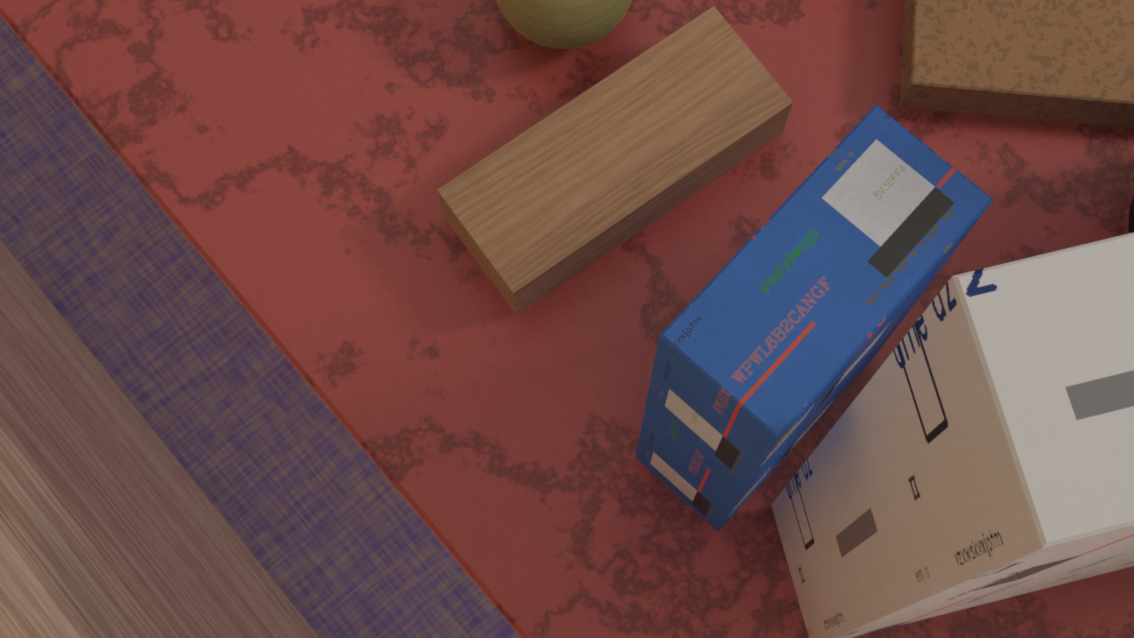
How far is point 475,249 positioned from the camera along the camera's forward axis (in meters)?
0.576

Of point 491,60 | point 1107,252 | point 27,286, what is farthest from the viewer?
point 27,286

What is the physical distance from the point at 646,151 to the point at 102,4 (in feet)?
0.781

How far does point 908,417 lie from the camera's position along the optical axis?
34.7cm

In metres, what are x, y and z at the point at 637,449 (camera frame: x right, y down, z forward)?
(0.026, 0.048, 0.555)

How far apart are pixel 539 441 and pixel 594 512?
34mm

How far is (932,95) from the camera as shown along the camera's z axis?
1.953ft

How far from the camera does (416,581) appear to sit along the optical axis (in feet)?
4.153

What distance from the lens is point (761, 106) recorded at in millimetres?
577

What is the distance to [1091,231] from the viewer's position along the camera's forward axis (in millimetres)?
595

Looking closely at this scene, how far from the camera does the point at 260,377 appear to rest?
4.314ft

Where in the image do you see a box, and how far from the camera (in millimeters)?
[800, 314], 403 millimeters

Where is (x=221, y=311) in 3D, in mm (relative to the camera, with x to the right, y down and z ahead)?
(-305, -7, 1332)

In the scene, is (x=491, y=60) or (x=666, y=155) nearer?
(x=666, y=155)

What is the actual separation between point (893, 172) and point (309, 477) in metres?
0.946

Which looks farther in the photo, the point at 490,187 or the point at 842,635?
the point at 490,187

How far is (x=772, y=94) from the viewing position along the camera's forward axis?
22.78 inches

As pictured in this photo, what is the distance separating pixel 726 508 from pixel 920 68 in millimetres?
196
